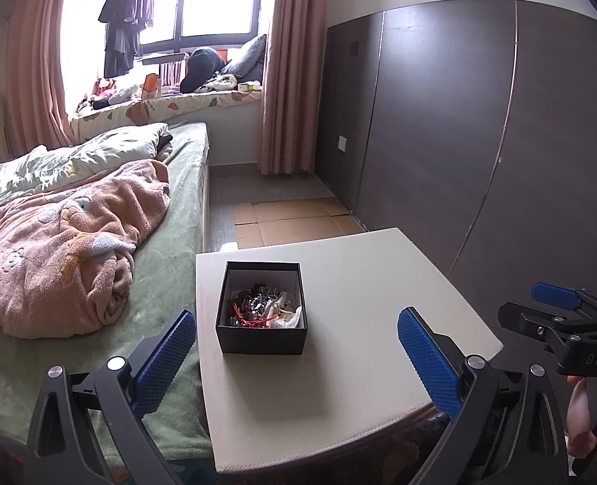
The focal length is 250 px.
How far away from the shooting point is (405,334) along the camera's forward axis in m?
0.101

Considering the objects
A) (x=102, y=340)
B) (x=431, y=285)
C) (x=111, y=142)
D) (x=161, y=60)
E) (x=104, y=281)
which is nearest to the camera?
(x=102, y=340)

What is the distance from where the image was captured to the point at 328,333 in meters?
0.335

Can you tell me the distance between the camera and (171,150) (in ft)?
3.016

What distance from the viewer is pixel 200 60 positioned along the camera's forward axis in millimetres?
1516

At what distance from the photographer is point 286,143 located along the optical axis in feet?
5.531

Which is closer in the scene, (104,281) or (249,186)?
(104,281)

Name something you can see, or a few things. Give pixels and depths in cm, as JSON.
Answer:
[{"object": "cream table", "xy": [377, 304], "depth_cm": 38.1}, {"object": "black box", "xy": [260, 338], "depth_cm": 27.4}]

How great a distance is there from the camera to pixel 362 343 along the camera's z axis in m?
0.322

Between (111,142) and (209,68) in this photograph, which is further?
(209,68)

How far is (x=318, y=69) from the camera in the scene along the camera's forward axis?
1464 mm

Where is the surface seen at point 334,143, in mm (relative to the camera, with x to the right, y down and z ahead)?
(243, -664, 1597)

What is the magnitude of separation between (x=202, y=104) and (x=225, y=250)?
109.2 cm

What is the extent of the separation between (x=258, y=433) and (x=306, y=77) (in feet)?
6.001

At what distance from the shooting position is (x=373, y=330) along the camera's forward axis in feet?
1.118

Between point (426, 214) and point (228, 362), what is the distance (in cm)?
89.9

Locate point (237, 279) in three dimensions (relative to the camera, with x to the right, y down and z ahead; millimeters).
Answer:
(-89, 54, 362)

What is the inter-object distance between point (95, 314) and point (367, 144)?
4.354ft
